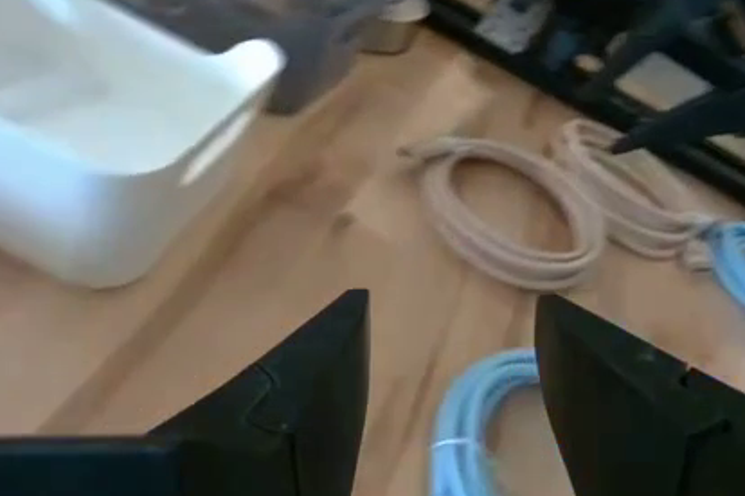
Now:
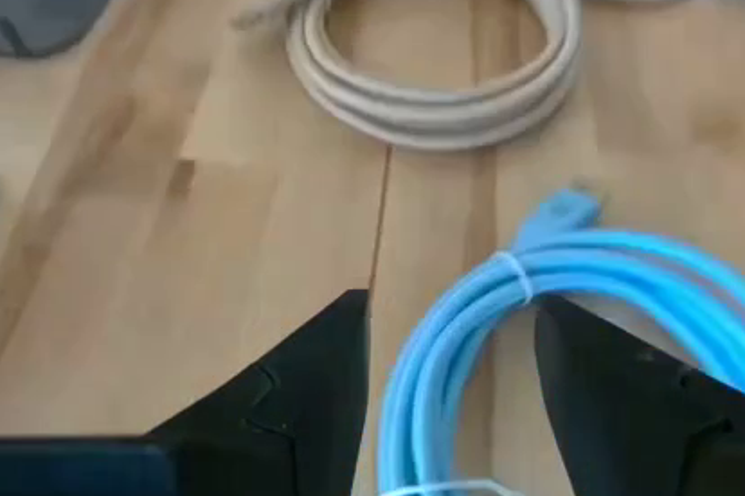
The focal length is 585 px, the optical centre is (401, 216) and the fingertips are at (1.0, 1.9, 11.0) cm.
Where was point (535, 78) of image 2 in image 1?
[566, 262]
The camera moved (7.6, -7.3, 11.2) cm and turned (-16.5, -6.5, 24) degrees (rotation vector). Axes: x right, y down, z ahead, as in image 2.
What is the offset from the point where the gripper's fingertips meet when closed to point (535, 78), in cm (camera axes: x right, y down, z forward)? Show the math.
Same point in image 1: (566, 262)
Lens distortion: small
With the camera's turn undone = (566, 262) rotated by (16.5, 6.5, -24) degrees = (615, 2)
Disparity in x = 615 - 535 = 80 px
Pixels from centre = 615 - 401 = 214 px
Depth = (focal length * move right - pixels from centre * move ahead) / disparity = (585 * 7.6 - 214 * 11.2) / 80 = (4446 - 2396.8) / 80 = 2049.2 / 80 = 25.6 cm
Right of the camera = (x - centre x) * depth / focal length = (535 - 401) * 25.6 / 585 = 5.9 cm
Down from the camera = (y - centre y) * depth / focal length = (78 - 216) * 25.6 / 585 = -6.0 cm
From the fingertips = (right, down, depth) - fingertips = (5.9, -6.0, 25.6) - (1.0, 1.9, 11.0) = (4.9, -7.9, 14.6) cm
Is that point where the fingertips would close? no
